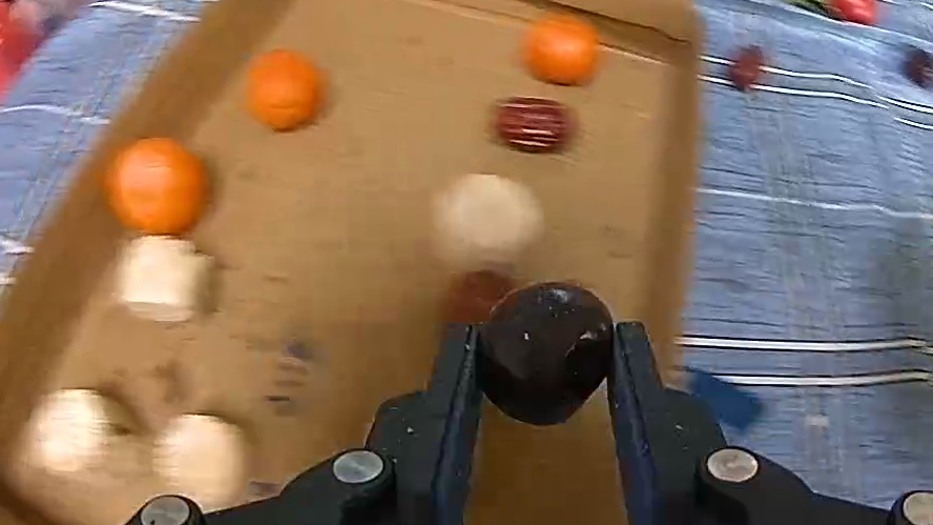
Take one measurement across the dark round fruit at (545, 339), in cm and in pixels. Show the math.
Real size ≈ 2.8 cm
Edge pixels: (543, 426), (547, 282)
Apparent size = √((547 - 543)² + (426 - 282)²) = 144 px
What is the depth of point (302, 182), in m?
0.238
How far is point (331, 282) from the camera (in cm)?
21.4
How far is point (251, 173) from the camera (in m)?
0.237
